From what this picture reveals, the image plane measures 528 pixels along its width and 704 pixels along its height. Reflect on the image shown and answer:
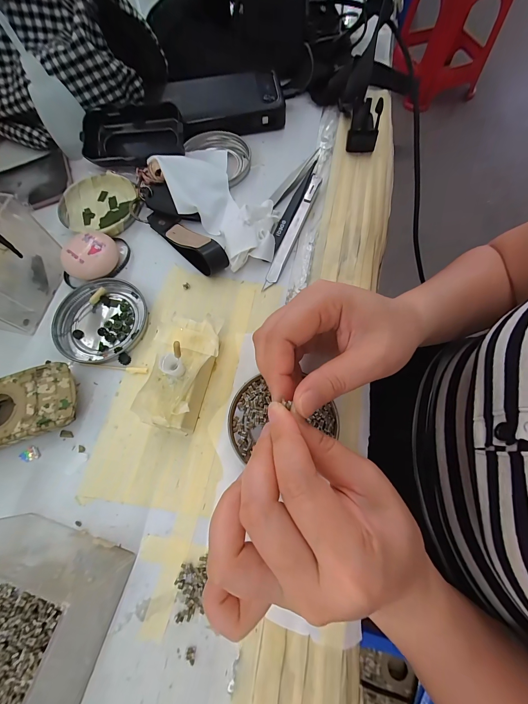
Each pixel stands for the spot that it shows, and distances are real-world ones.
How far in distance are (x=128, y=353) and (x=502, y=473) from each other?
0.941 ft

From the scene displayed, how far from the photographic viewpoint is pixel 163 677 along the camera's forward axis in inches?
6.69

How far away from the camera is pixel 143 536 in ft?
0.636

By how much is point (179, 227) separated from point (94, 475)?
0.745 feet

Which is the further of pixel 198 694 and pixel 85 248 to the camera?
pixel 85 248

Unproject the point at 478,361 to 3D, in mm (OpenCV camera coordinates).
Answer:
(171, 8, 225)

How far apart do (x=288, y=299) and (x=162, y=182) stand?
0.556ft

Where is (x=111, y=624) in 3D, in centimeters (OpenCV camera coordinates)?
(-9.7, 17.3, 17.9)

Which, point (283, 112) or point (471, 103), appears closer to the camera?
point (283, 112)

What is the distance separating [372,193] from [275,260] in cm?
12.5

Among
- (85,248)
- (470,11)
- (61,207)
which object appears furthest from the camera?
(470,11)

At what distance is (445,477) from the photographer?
25.2 cm

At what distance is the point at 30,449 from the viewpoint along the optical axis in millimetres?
217

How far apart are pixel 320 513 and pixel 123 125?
0.404 metres

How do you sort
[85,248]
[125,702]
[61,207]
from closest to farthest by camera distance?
[125,702] < [85,248] < [61,207]

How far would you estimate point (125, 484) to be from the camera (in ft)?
0.676

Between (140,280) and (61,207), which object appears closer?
(140,280)

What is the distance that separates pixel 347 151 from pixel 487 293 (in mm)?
201

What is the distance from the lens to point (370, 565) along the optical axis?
11.0cm

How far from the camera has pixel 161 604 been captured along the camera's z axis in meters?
0.181

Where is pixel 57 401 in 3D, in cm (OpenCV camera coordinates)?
(-15.1, 3.6, 20.6)

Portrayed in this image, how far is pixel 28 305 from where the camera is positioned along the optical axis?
0.818ft

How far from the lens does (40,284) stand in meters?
0.254
